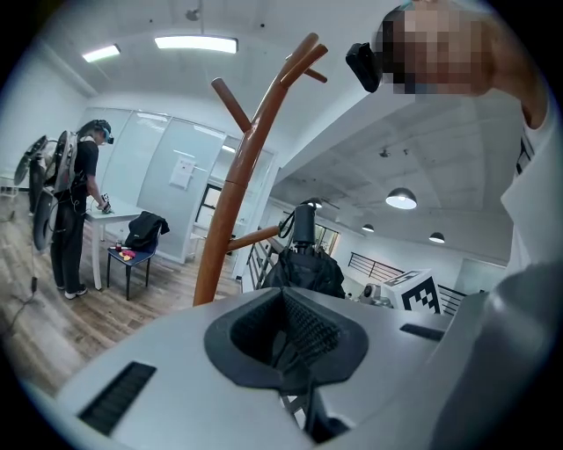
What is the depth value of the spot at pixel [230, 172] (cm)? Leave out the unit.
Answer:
17.1
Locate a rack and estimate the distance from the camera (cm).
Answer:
[238, 194], 17.5 cm
